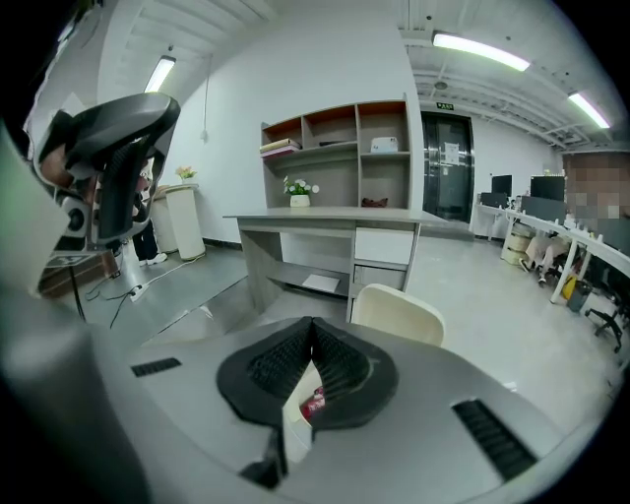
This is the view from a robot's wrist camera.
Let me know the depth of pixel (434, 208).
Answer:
2758 mm.
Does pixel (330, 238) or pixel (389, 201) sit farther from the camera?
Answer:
Pixel (330, 238).
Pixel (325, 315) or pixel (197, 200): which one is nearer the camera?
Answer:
Pixel (325, 315).
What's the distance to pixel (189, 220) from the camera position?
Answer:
1260 mm.
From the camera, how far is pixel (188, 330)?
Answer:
575 mm.
